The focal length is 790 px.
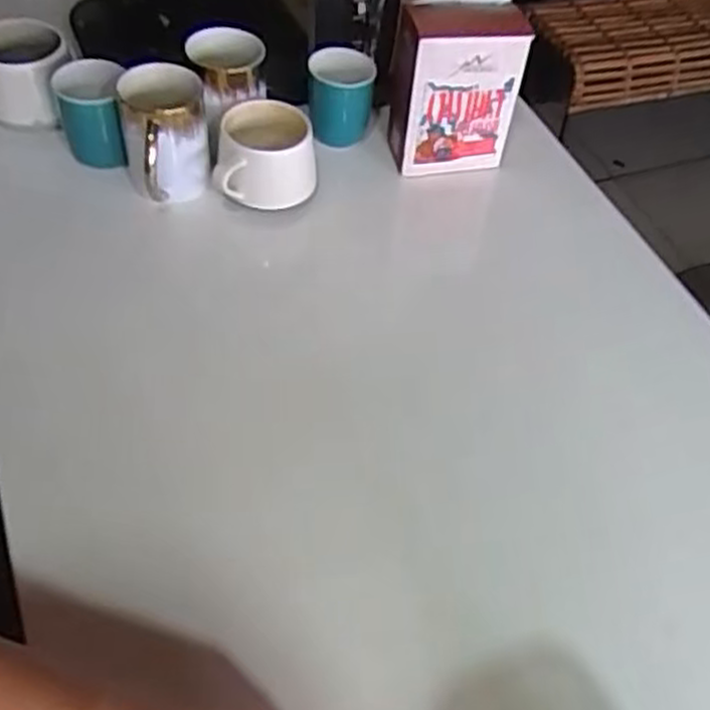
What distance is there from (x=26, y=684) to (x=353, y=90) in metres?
0.57

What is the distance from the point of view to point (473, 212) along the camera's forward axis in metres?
0.83

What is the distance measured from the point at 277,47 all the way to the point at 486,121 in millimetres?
256

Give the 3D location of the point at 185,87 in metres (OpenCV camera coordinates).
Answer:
(-0.145, -0.233, 0.698)

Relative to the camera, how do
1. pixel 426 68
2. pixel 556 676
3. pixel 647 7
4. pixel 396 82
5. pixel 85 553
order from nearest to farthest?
pixel 556 676 < pixel 85 553 < pixel 426 68 < pixel 396 82 < pixel 647 7

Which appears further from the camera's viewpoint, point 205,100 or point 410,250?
point 410,250

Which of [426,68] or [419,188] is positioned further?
[419,188]

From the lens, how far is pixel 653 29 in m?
2.09

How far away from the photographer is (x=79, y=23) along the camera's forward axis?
0.84 meters

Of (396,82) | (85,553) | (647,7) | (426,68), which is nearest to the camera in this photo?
(85,553)

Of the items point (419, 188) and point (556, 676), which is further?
point (419, 188)

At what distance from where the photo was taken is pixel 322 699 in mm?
527

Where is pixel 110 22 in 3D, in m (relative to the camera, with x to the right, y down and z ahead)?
(-0.260, -0.358, 0.869)

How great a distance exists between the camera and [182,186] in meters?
0.73

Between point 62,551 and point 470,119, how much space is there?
51.2cm

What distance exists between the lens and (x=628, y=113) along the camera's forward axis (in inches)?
90.92

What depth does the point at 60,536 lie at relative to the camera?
1.958 feet

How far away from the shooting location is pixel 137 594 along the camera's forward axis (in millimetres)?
561

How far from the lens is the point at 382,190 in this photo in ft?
2.68

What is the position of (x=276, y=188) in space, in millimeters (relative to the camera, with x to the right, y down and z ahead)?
(-69, -152, 723)

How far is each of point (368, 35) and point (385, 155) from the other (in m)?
0.12

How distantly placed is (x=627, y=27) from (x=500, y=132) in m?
1.56

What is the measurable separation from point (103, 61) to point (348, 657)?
54.4 centimetres
